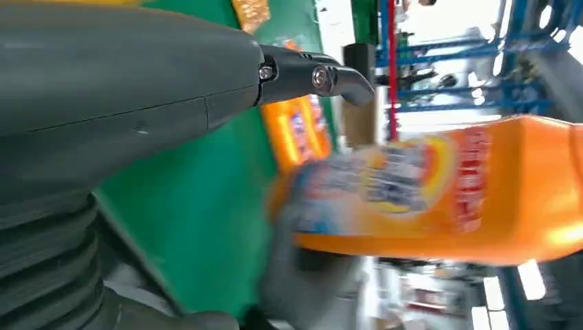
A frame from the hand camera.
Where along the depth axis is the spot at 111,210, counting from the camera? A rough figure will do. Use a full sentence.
The spot at 111,210 appears at a camera distance of 29 centimetres.
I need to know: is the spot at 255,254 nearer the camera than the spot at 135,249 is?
No.
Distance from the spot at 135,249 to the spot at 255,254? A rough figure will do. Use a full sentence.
The direct distance between the spot at 255,254 and the spot at 135,249 works out to 27 centimetres.
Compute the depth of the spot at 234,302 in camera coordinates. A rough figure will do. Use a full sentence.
By my estimate, the spot at 234,302 is 49 centimetres from the camera.
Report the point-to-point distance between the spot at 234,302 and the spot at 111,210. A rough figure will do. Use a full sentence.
The actual distance between the spot at 234,302 and the spot at 111,210 is close to 28 centimetres.
